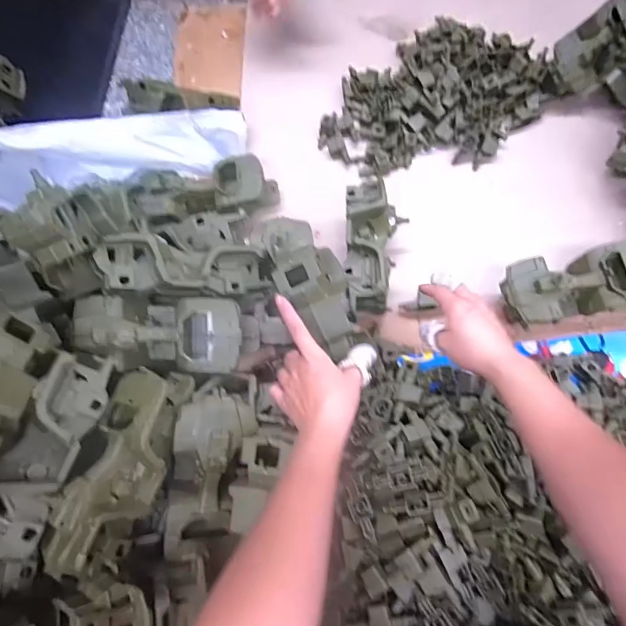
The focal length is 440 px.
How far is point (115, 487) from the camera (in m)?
0.374
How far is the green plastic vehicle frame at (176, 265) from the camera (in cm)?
48.1
